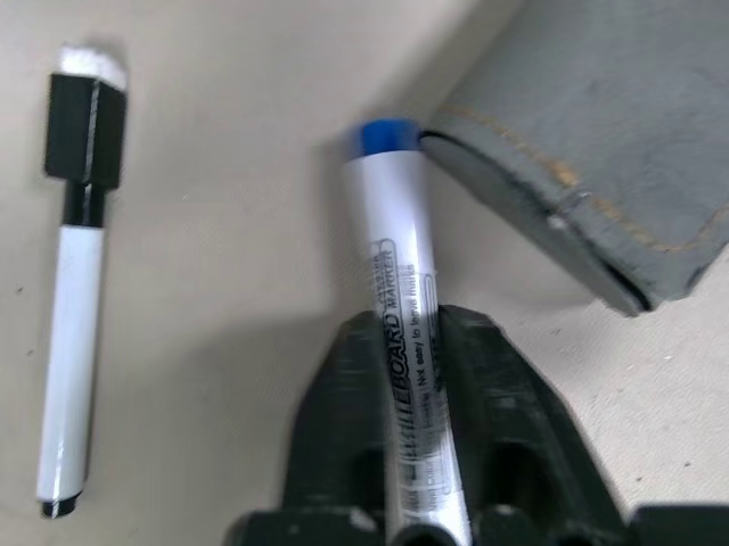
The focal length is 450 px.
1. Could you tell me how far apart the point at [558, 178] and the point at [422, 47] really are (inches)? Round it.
2
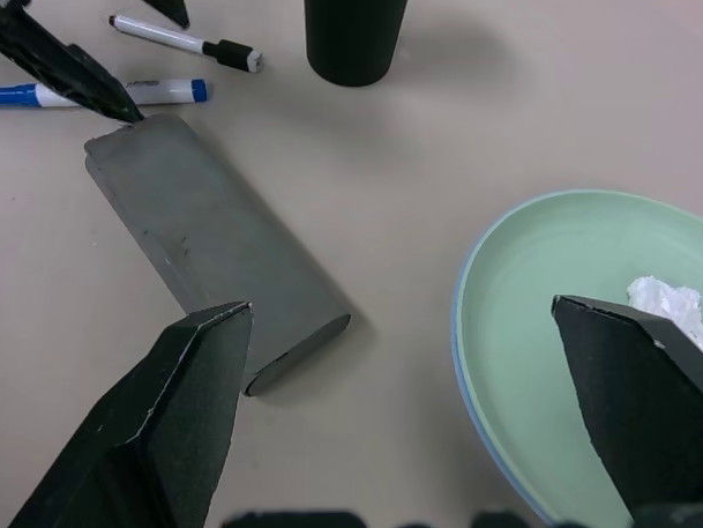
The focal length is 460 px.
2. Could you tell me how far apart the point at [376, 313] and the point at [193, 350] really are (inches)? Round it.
7
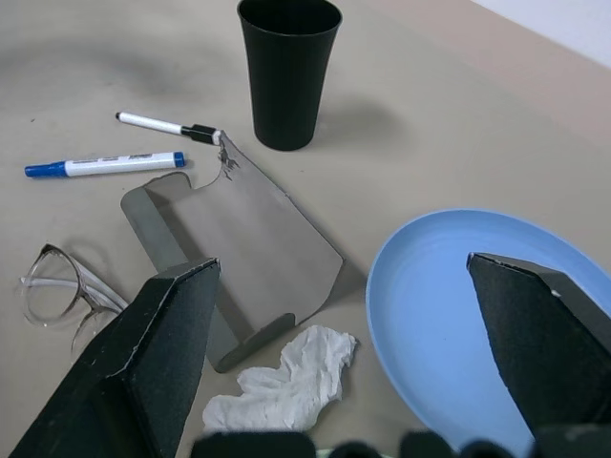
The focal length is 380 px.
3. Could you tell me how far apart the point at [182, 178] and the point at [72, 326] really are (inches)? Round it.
5
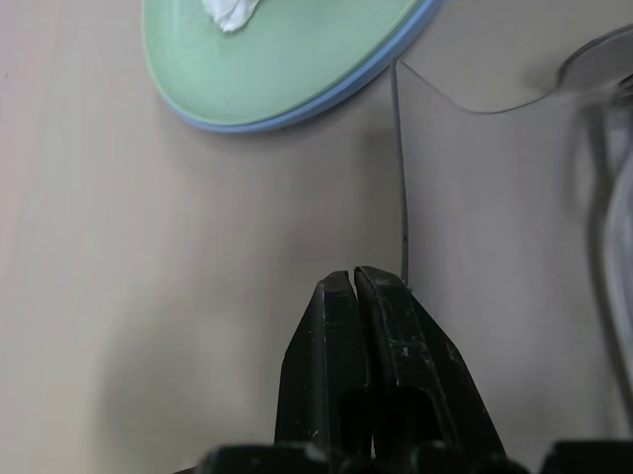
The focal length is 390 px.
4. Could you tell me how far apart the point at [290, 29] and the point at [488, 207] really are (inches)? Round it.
5
